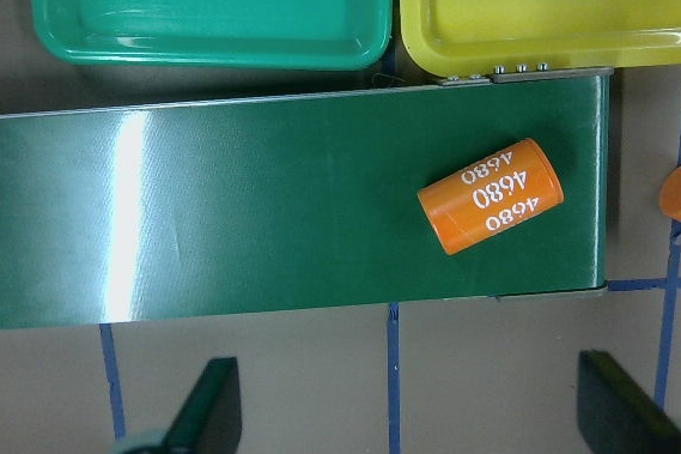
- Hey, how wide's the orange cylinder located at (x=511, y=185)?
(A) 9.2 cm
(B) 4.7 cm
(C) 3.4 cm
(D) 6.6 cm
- B
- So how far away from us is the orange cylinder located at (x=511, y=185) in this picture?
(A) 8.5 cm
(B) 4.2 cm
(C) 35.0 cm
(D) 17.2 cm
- C
